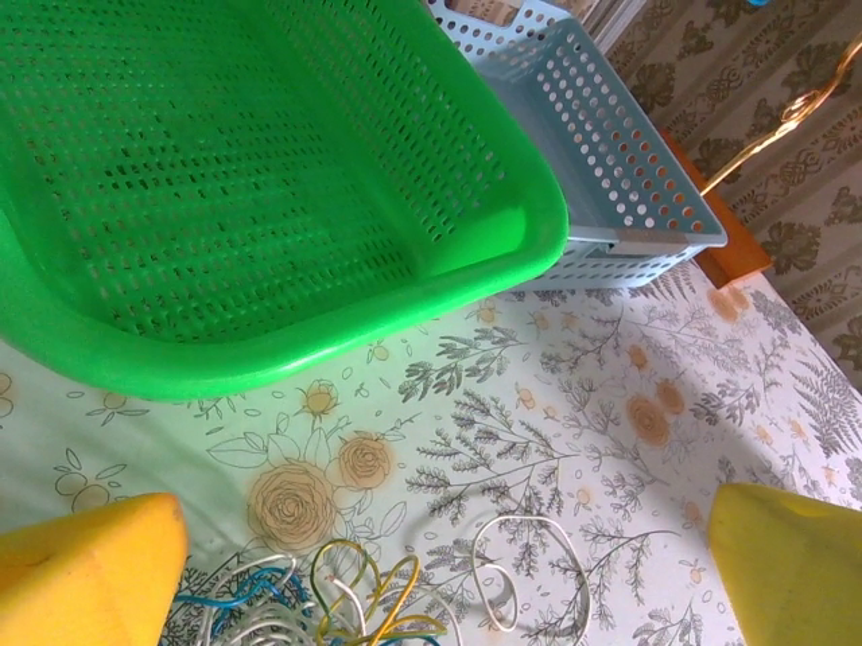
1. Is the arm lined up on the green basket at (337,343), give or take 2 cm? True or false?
false
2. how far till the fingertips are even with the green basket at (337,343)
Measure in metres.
0.083
